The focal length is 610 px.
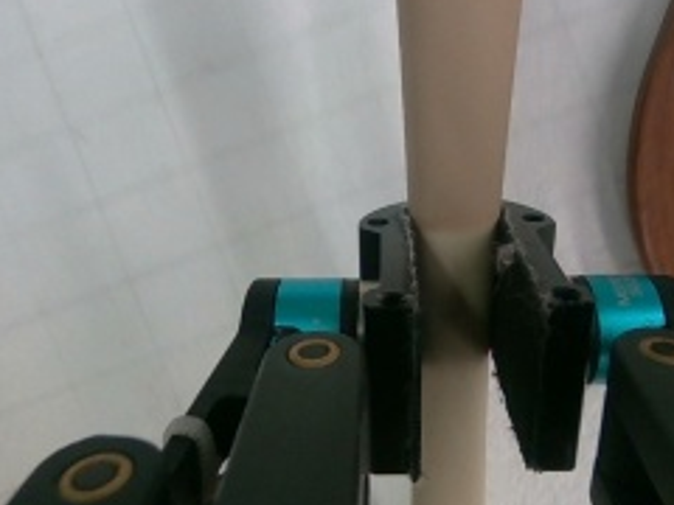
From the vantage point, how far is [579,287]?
72mm

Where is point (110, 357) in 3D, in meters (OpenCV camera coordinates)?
(-0.056, 0.026, 0.158)

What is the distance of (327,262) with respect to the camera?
5.87 inches

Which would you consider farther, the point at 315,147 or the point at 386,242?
the point at 315,147

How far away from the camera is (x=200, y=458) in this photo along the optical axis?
0.214ft

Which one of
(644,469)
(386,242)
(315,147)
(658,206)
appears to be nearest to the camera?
(644,469)

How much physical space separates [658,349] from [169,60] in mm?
126

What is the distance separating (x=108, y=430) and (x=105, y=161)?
0.07 m

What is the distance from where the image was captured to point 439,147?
8.0 cm

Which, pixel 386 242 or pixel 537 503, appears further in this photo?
pixel 537 503

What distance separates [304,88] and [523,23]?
54 mm

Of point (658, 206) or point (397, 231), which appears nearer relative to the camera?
point (397, 231)

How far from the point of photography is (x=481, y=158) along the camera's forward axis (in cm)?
8.0

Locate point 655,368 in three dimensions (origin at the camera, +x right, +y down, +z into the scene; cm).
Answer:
(3.4, 1.2, 6.3)

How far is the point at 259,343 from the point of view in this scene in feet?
0.25

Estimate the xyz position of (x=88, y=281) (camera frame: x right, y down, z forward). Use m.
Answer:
(-0.061, 0.007, 0.156)

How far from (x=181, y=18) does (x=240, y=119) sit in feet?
0.09

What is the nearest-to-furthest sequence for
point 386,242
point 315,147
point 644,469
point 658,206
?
point 644,469
point 386,242
point 658,206
point 315,147

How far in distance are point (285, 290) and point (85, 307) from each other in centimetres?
9.3

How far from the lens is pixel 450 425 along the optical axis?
3.80 inches

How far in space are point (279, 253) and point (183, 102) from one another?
0.04m

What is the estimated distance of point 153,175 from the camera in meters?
0.15

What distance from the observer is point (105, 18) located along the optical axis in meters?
0.15
